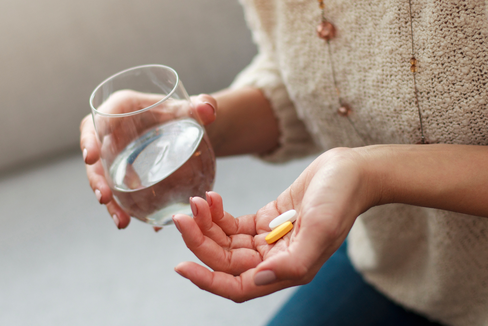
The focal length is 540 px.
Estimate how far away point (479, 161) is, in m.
0.393
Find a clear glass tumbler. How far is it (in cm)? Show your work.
Position in the image: (151, 144)
Endpoints: (128, 69), (171, 221)
Span in the image = √((171 − 128)² + (221 − 69)²) = 158 px
Real span ≈ 11.3 cm
Depth = focal length × real span ÷ span in the image = 540 × 11.3 ÷ 158 = 38.6 cm
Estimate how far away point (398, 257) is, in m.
0.561
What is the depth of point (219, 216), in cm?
38.3
